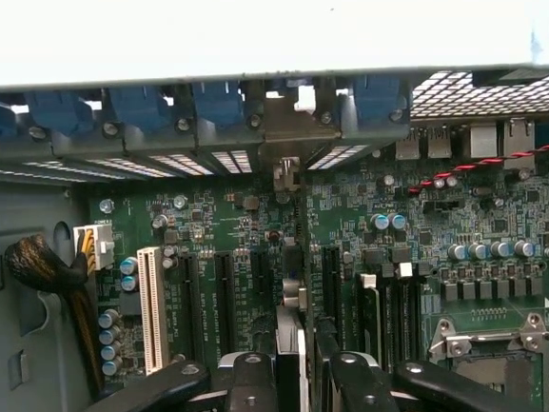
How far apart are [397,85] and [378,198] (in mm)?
131

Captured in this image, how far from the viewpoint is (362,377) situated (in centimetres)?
9.6

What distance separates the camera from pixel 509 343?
0.218 metres

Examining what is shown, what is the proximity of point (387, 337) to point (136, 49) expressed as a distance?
0.204 metres

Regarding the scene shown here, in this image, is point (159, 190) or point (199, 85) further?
point (159, 190)

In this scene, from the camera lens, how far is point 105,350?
0.207 metres

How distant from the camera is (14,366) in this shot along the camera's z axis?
153 mm

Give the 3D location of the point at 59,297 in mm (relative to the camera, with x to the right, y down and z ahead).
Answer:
(-108, 46, 187)

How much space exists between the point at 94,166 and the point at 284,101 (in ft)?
0.245

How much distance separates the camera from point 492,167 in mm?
218

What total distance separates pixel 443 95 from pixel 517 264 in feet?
0.446

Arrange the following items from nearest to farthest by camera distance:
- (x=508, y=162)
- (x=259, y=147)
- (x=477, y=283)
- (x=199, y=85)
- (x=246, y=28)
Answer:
(x=246, y=28) → (x=199, y=85) → (x=259, y=147) → (x=508, y=162) → (x=477, y=283)

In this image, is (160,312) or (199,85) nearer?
(199,85)

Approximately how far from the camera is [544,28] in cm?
6.9

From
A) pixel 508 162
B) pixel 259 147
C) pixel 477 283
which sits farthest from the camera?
pixel 477 283

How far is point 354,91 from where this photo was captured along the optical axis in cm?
9.6

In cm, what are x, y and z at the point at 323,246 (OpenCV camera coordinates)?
(2.9, 2.4, 21.5)

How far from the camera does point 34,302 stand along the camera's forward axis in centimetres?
16.8

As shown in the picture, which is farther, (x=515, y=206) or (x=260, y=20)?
(x=515, y=206)

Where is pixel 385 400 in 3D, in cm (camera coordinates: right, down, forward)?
(2.6, 4.5, 8.4)

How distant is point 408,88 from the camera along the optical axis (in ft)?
0.351

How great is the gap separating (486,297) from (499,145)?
0.088 m
